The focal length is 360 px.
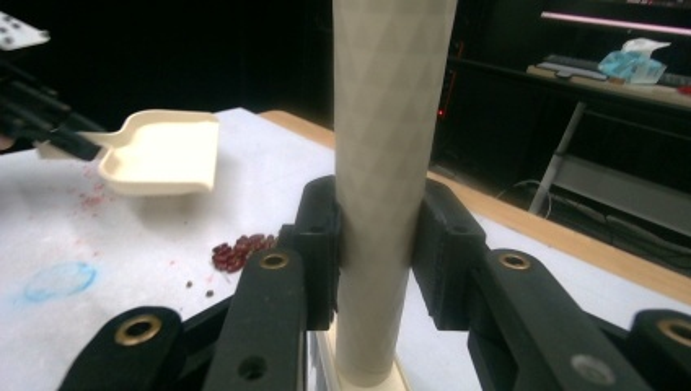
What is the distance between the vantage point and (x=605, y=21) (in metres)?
1.284

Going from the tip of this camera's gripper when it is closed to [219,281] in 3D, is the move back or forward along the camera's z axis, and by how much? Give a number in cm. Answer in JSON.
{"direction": "forward", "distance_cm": 20.3}

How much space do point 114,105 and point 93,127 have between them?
2.729 feet

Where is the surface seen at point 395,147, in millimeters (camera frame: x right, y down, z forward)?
(11, -10, 75)

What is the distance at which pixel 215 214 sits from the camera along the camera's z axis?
401 millimetres

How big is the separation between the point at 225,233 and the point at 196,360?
326mm

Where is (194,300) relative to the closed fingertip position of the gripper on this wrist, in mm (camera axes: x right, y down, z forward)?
(-134, 81, 182)

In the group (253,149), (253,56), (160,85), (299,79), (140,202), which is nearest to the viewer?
(140,202)

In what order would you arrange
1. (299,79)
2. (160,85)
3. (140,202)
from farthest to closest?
(299,79), (160,85), (140,202)

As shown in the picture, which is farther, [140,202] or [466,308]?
[140,202]

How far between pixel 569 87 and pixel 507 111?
792 mm

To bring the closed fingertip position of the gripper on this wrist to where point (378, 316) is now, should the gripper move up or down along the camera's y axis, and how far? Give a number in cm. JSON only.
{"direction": "down", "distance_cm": 3.0}

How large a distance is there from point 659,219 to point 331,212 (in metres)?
1.738

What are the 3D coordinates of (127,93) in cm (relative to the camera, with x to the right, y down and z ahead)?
(-66.9, -31.4, 108.6)

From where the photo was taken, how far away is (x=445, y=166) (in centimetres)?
210.3

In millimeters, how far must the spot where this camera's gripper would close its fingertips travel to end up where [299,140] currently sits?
506

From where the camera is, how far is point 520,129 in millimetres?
1674

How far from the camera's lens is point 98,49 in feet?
3.241

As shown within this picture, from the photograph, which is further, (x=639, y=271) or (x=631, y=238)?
(x=631, y=238)

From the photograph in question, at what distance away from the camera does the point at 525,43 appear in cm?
167.9

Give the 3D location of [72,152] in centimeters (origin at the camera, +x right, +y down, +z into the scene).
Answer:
(-27.6, -4.3, 35.6)

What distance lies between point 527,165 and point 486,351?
1.829m

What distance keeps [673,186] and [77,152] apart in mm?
1750

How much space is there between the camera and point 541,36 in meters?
1.611

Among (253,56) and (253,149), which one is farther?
(253,56)

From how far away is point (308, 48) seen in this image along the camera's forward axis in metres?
1.505

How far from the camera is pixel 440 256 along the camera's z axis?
0.077 meters
